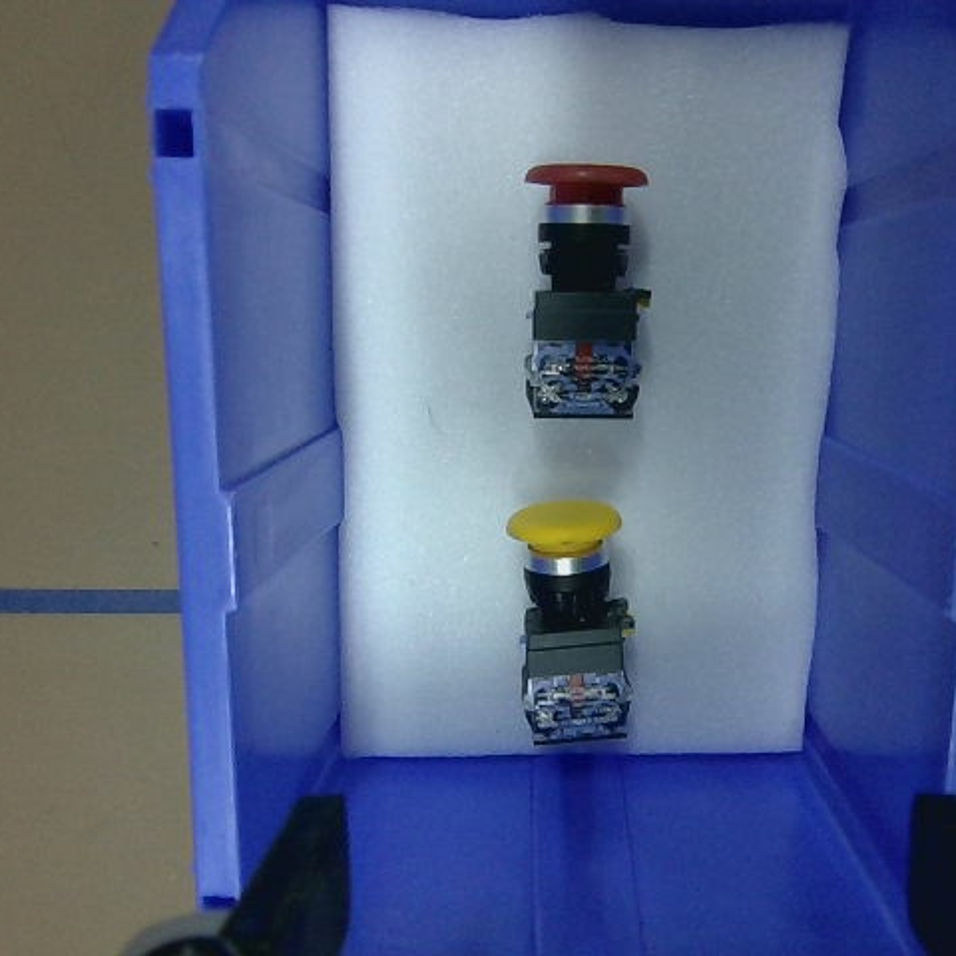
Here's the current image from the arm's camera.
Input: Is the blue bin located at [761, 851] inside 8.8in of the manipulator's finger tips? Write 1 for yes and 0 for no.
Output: 1
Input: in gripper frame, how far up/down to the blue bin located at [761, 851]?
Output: down: 3.0in
